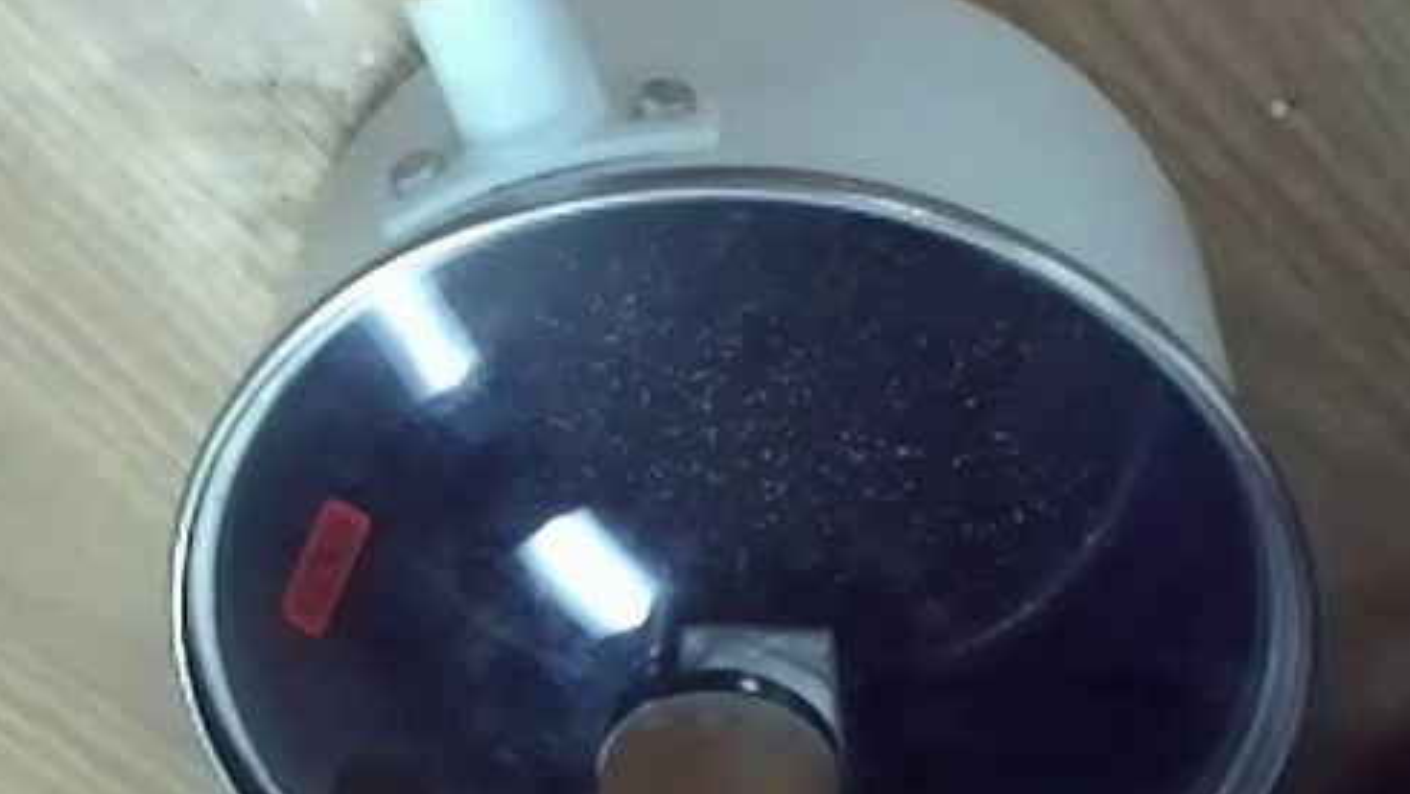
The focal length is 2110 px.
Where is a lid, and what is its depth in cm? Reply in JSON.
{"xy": [735, 430], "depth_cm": 28.6}
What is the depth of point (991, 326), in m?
0.27
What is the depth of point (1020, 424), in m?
0.28
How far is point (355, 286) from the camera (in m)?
0.27
